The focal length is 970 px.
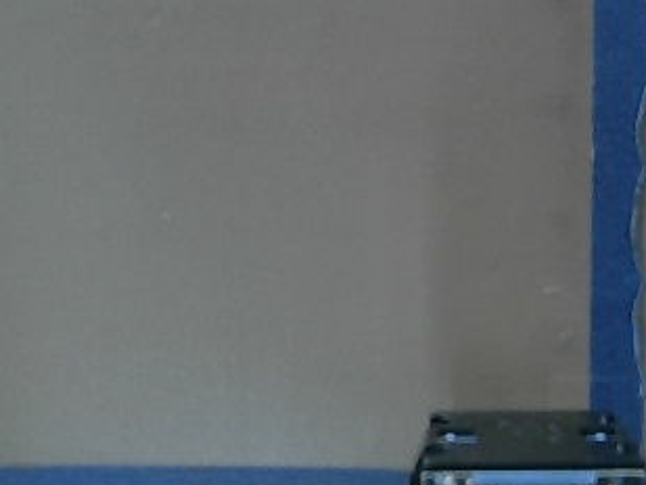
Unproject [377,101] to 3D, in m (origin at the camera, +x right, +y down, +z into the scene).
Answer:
(0.010, -0.025, 0.172)

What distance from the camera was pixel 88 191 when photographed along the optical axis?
7.26 inches

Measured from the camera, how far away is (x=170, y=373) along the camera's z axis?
18.6 cm

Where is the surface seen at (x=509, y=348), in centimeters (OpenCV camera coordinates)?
(3.4, 1.9, 17.3)

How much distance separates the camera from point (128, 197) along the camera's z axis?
0.601 feet

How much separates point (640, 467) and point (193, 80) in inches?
4.00

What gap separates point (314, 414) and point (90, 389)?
4.2 cm

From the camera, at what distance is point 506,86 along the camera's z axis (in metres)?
0.168

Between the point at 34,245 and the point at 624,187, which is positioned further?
the point at 34,245

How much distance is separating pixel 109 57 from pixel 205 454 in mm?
75

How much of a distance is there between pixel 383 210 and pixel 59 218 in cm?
6.0

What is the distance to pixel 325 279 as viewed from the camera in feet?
0.584

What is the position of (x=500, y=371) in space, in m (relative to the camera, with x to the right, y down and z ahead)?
(0.032, 0.023, 0.174)

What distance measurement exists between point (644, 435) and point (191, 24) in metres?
0.110

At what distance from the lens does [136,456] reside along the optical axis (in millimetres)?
189

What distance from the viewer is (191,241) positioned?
0.182 m

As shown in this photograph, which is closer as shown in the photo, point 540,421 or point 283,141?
point 540,421

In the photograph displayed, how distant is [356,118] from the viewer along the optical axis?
6.83 inches

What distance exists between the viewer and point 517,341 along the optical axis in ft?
0.567

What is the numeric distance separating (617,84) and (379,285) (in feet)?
0.182
